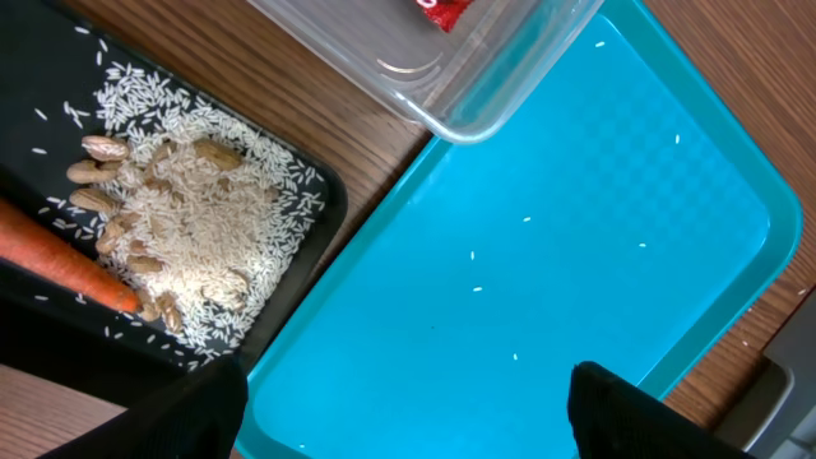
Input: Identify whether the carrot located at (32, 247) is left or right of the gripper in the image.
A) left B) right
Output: A
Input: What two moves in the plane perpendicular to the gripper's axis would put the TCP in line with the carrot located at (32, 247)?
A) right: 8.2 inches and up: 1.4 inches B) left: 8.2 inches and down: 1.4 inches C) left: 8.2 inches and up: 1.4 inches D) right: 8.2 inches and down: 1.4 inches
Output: B
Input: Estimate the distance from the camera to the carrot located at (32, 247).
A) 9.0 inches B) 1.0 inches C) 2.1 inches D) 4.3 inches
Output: A
